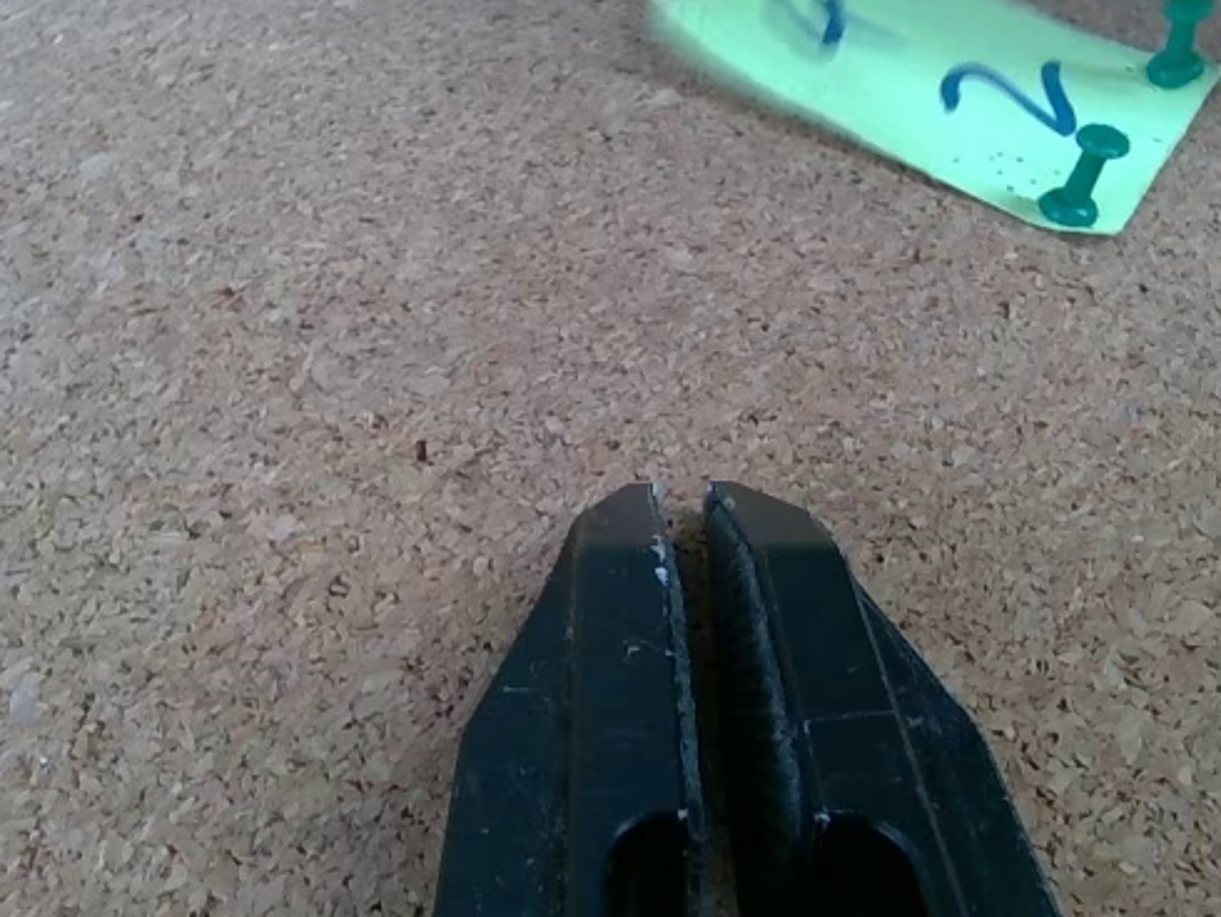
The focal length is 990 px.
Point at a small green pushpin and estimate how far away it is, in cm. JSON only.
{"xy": [1067, 205], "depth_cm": 13.7}
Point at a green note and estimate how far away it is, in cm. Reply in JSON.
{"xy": [818, 6], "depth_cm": 16.7}
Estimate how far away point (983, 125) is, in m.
0.148
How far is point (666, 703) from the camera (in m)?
0.069
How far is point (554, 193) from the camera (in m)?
0.141
